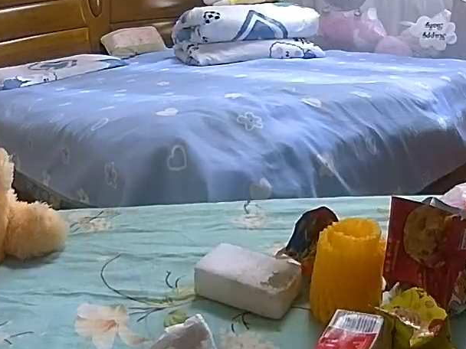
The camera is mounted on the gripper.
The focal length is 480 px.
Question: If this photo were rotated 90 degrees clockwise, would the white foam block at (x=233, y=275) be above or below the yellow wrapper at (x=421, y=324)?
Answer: above

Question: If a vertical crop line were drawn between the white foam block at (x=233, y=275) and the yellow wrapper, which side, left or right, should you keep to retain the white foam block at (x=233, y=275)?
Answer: left

